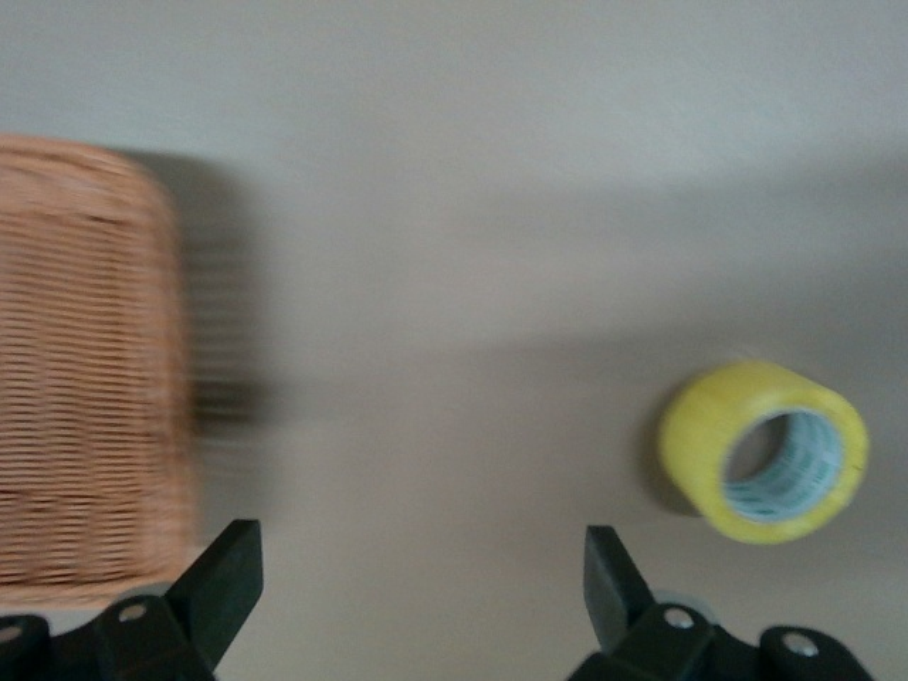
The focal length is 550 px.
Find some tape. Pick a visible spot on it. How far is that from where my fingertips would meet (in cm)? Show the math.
Where the fingertips would meet: at (423, 554), depth ≈ 16.4 cm
Tape: at (812, 478), depth ≈ 35.0 cm
Forward = object depth - fingertip depth = 35.0 - 16.4 = 18.6 cm
Right of the fingertips ≈ 23.8 cm
Down from the fingertips ≈ 2.3 cm
Straight-line distance = √(forward² + right² + down²) = √(18.6² + 23.8² + 2.3²) = 30.3 cm
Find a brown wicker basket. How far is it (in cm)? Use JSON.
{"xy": [95, 490], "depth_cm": 33.9}
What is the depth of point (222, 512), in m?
0.355
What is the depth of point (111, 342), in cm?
31.5
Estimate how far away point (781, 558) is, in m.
0.407
